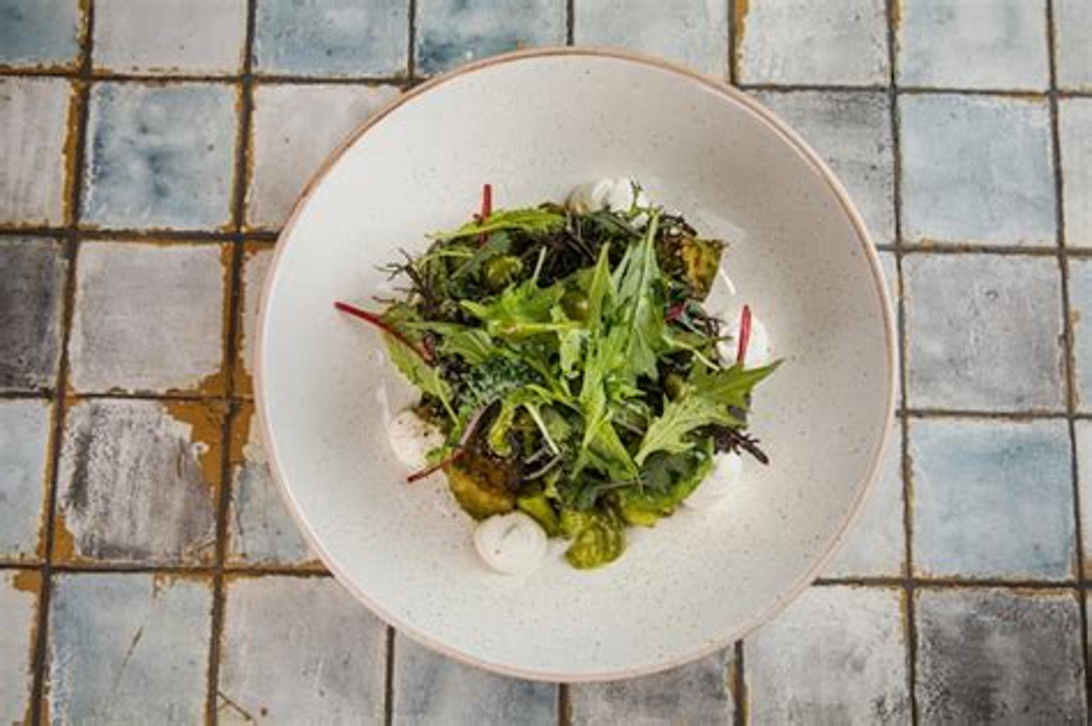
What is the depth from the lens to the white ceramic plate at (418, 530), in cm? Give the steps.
Opposite edges: (253, 363), (897, 363)
True size across the view ≈ 26.2 cm
Size in pixels = 897 - 253 = 644 px
Focal length ≈ 1460 px
Distance = focal length × true size / size in pixels = 1460 × 26.2 / 644 = 59.4 cm
